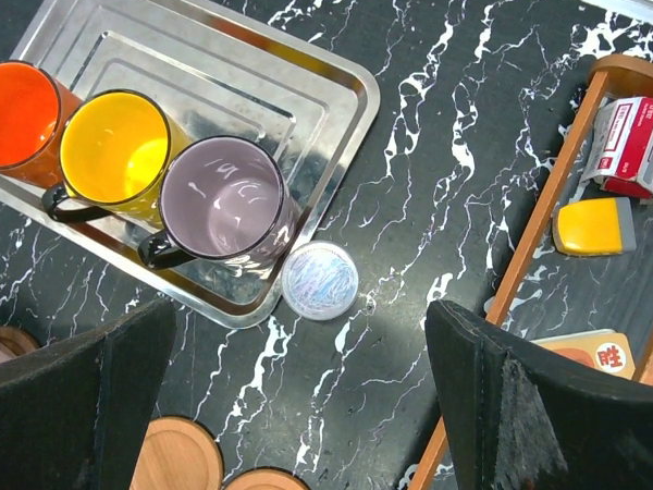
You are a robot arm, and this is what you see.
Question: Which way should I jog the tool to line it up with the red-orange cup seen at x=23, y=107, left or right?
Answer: left

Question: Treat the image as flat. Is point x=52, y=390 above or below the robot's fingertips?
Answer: below

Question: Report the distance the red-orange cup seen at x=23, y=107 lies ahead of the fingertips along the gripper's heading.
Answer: approx. 24.9 cm

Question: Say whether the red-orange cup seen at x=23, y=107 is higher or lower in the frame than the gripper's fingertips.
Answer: higher

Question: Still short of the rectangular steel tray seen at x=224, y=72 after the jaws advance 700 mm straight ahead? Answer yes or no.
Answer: no

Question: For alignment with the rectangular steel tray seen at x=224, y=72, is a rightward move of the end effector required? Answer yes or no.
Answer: no

